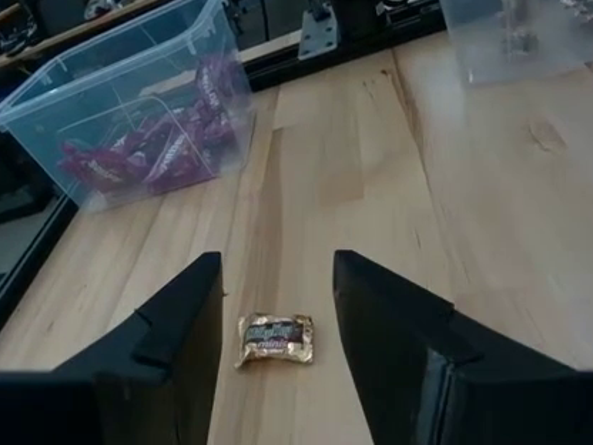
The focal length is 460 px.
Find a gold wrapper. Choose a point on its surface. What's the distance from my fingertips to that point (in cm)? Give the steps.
Where the fingertips would meet: pixel (272, 273), depth ~ 11.0 cm
Gold wrapper: pixel (275, 337), depth ~ 27.8 cm
Forward = object depth - fingertip depth = 27.8 - 11.0 = 16.8 cm
Right of the fingertips ~ 1.8 cm
Down from the fingertips ~ 6.8 cm
Straight-line distance = sqrt(forward**2 + right**2 + down**2) = sqrt(16.8**2 + 1.8**2 + 6.8**2) = 18.2 cm
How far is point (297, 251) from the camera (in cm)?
34.5
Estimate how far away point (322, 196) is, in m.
0.38
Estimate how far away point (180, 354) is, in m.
0.06
